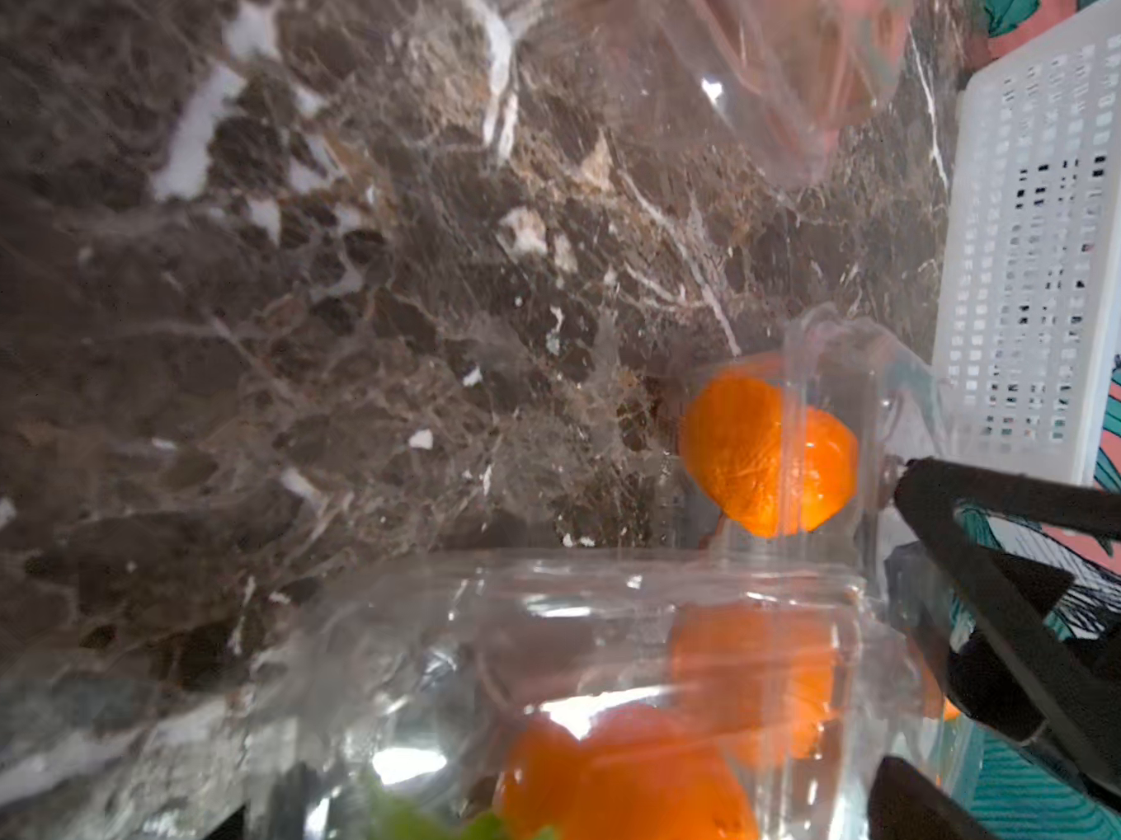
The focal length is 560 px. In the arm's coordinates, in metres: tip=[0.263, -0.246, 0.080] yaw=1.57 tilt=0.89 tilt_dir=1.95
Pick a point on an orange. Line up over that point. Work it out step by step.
Orange: at (730, 438)
Spot straight below the gripper: (402, 664)
Offset right in the picture ≈ 0.089 m
Offset up in the picture ≈ 0.046 m
Picture right, in the arm's axes = (cos(yaw), sin(yaw)) = (cos(1.57), sin(1.57)) = (0.001, 1.000)
Picture up, in the arm's axes = (-sin(yaw), cos(yaw)) = (-1.000, 0.001)
Move = offset right · picture right + offset up · picture up = 0.089 · (0.001, 1.000) + 0.046 · (-1.000, 0.001) = (-0.046, 0.089) m
New position = tip + move = (0.263, -0.246) + (-0.046, 0.089) = (0.217, -0.157) m
Length of the move = √((-0.046)² + 0.089²) = 0.100 m
Lined up before the move (within 0.02 m)? 0.100 ≥ 0.02, so no
